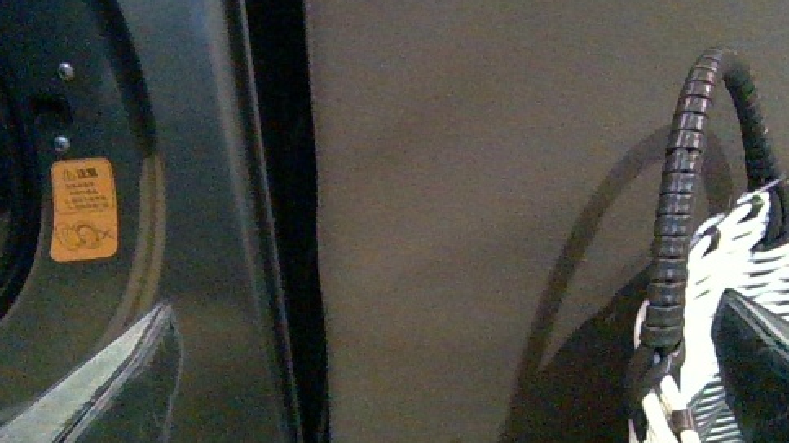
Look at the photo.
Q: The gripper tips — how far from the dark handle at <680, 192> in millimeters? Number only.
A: 133
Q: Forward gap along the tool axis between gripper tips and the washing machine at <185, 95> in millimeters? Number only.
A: 197
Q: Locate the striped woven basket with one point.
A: <770, 422>
